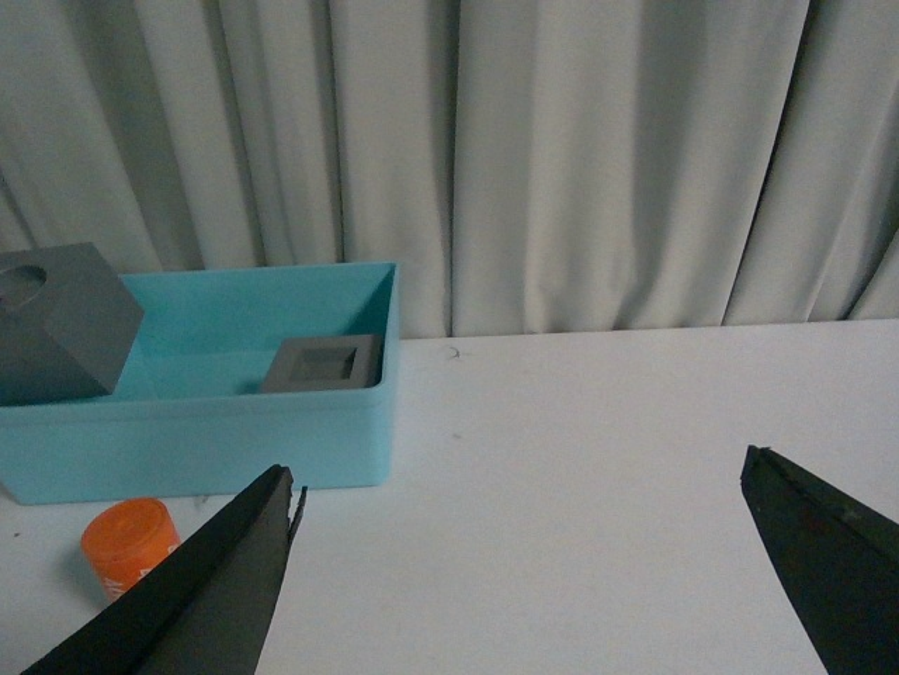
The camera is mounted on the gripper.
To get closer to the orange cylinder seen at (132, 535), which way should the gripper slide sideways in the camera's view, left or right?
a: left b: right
a
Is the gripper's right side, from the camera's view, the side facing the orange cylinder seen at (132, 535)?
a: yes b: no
b
